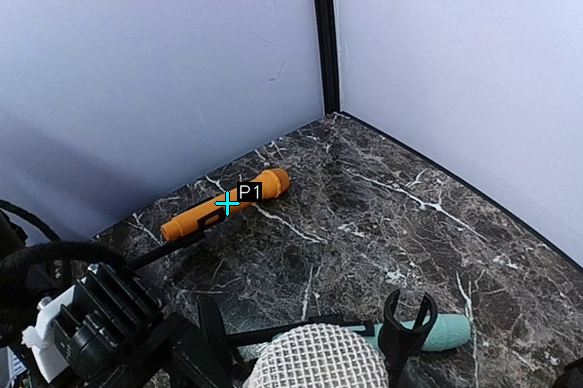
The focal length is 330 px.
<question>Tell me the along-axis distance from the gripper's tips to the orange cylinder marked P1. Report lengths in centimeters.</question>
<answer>40.8 cm.</answer>
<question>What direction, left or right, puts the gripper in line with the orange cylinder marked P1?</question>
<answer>Left.</answer>
